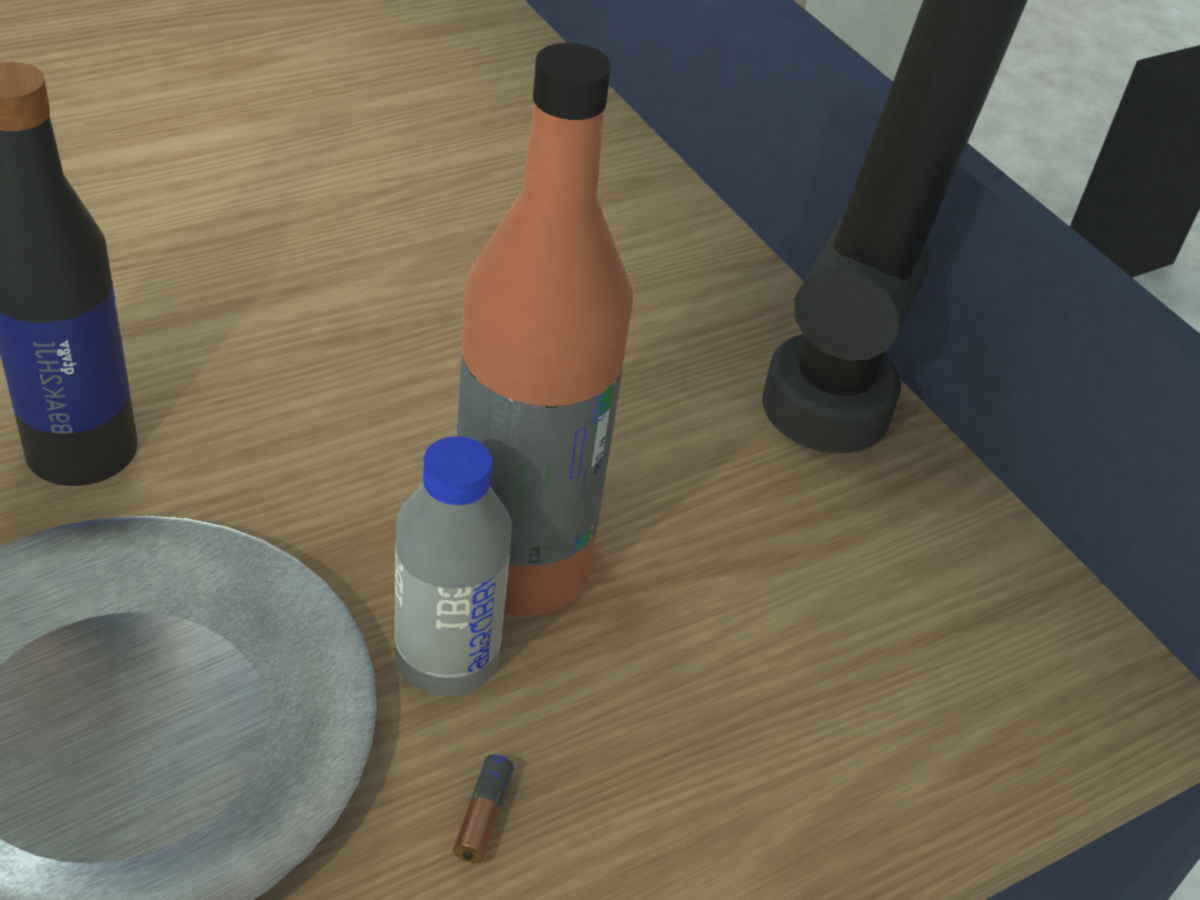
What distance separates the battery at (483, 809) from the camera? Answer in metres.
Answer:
0.664
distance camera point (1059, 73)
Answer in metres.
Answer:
2.711
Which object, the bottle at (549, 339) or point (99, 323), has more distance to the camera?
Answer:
point (99, 323)
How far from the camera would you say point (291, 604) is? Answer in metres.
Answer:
0.734
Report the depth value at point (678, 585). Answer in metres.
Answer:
0.790
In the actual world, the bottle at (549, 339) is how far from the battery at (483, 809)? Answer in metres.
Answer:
0.215
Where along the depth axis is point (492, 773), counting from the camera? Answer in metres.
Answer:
0.677
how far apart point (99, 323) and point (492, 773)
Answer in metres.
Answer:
0.298
